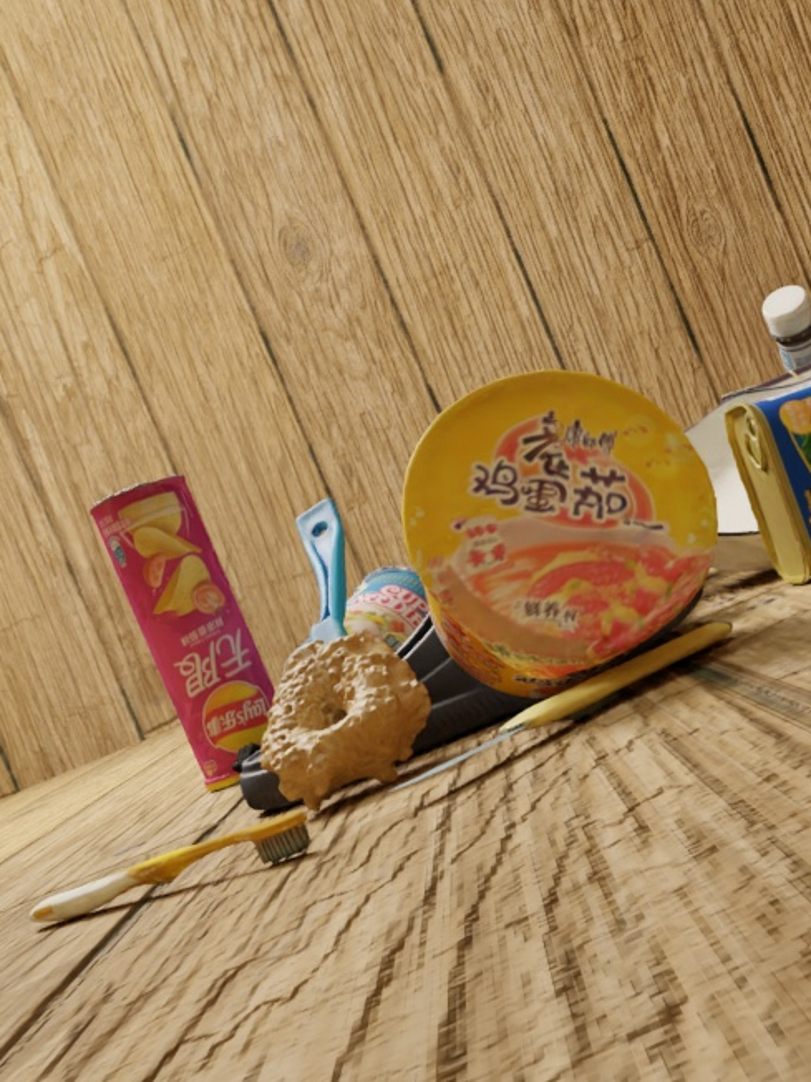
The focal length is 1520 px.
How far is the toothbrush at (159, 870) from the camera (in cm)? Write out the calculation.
Edges: (33, 921), (307, 829)
Actual size across the line of sight ≈ 12.0 cm
Size in pixels = sqrt((307 - 33)^2 + (921 - 829)^2) = 289 px
Distance from the camera = focal length * actual size / size in pixels = 1520 * 12.0 / 289 = 63.1 cm
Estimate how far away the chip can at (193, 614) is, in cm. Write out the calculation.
Edges: (111, 494), (235, 783)
Actual size across the line of sight ≈ 21.7 cm
Size in pixels = sqrt((235 - 111)^2 + (783 - 494)^2) = 314 px
Distance from the camera = focal length * actual size / size in pixels = 1520 * 21.7 / 314 = 105.0 cm
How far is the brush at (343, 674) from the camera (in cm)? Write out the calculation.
Edges: (332, 499), (282, 795)
Actual size across the line of sight ≈ 15.2 cm
Size in pixels = sqrt((332 - 282)^2 + (795 - 499)^2) = 300 px
Distance from the camera = focal length * actual size / size in pixels = 1520 * 15.2 / 300 = 77.0 cm
